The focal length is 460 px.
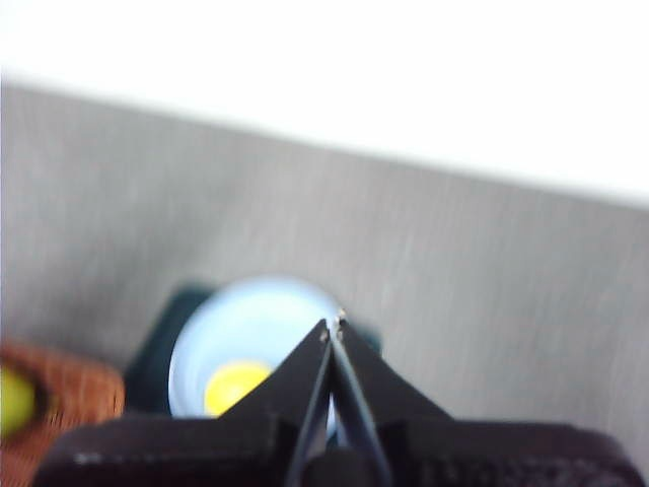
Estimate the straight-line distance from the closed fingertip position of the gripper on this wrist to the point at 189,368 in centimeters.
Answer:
42.8

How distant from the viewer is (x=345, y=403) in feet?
0.34

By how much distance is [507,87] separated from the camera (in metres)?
0.65

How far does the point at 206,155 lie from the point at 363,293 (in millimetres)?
364

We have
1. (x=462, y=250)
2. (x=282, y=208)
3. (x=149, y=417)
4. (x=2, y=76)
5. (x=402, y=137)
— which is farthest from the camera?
(x=2, y=76)

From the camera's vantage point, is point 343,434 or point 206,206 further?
point 206,206

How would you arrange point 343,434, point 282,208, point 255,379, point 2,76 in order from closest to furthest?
point 343,434
point 255,379
point 282,208
point 2,76

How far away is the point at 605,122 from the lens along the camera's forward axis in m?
0.65

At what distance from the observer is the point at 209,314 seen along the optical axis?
0.54 m

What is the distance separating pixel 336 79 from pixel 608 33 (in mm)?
365

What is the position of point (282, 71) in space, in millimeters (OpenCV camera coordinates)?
(-80, -270, 726)

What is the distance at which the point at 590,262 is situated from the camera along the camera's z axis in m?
0.63

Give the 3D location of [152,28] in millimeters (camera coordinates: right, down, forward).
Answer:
(-286, -339, 731)

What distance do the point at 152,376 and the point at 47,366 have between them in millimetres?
103

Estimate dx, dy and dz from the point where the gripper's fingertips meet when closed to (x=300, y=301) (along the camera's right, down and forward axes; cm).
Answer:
(-4.0, 4.3, 43.2)

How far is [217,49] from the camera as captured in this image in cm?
72.6

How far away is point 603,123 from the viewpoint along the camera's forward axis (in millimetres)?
648

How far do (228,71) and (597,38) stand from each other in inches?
20.99

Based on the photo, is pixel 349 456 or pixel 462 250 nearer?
pixel 349 456

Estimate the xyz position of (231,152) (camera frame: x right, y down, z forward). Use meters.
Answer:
(-0.168, -0.149, 0.764)

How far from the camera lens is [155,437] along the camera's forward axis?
5.5 centimetres

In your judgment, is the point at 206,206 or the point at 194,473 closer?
the point at 194,473

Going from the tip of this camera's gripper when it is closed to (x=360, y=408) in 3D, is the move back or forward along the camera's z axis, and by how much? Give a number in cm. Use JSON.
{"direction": "back", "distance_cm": 3.8}

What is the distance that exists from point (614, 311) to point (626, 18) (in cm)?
35.7

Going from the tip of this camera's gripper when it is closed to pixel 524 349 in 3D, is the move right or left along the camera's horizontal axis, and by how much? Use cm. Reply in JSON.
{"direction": "right", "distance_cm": 22.8}

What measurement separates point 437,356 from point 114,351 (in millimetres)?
379

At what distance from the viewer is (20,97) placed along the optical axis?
2.761 feet
